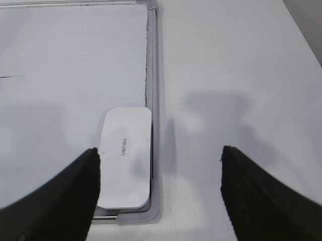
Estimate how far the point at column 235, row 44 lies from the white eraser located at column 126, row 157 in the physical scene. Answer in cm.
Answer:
30
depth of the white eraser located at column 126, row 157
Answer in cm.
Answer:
29
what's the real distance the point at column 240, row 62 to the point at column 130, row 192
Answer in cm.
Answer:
29
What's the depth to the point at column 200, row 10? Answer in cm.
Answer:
52
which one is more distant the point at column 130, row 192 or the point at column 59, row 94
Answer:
point at column 59, row 94
